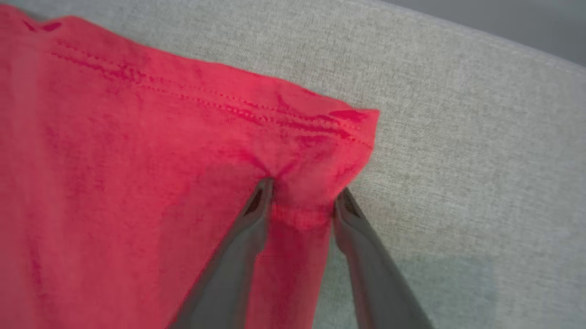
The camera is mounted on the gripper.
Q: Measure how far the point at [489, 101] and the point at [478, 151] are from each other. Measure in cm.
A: Approximately 2.3 centimeters.
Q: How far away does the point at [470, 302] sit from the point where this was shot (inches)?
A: That's 3.6 inches.
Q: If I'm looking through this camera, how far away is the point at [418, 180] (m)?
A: The depth is 0.096 meters.
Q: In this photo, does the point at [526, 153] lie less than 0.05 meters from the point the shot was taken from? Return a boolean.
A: False
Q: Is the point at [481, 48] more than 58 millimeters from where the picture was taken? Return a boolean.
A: True
